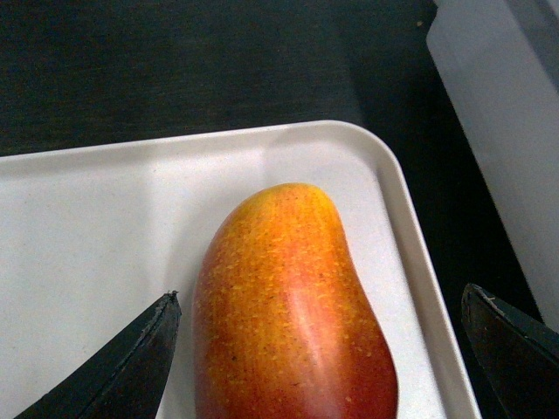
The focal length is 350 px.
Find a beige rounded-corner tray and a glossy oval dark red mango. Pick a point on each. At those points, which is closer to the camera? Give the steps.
Beige rounded-corner tray: at (87, 252), depth: about 16.5 cm
Glossy oval dark red mango: at (293, 323), depth: about 9.9 cm
Compare the depths: 9.9 < 16.5
Closer to the camera: glossy oval dark red mango
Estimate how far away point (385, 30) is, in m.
0.23
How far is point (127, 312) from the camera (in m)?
0.15
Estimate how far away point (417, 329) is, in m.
0.15
